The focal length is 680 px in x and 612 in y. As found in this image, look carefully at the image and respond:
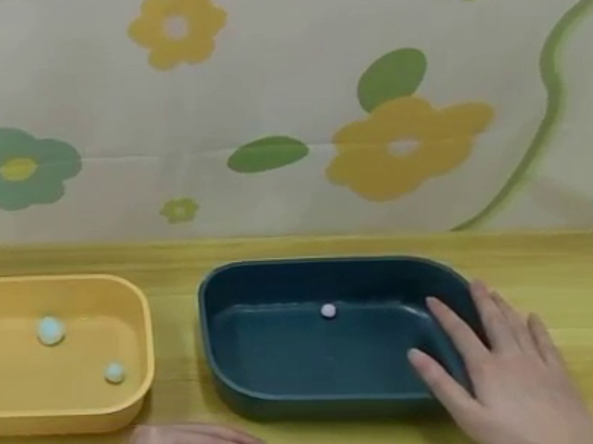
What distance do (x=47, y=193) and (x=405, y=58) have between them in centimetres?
36.6

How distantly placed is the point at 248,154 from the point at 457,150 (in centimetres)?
20.5

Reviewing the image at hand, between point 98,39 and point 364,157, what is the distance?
304 mm

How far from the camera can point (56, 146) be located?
0.638m

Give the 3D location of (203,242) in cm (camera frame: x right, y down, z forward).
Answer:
(-10.1, 2.6, 77.7)

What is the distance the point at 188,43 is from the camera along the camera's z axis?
0.585 metres

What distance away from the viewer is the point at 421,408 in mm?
659

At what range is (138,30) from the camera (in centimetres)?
56.4

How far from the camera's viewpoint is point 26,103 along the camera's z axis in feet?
1.931

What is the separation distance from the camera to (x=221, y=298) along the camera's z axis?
2.342 feet

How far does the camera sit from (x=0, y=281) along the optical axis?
0.625 metres

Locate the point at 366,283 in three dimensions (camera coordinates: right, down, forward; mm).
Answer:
(68, 70, 750)

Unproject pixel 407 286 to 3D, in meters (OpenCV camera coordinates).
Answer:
(0.107, 0.073, 0.755)

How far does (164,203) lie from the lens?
28.64 inches

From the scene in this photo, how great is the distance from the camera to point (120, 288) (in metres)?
0.670
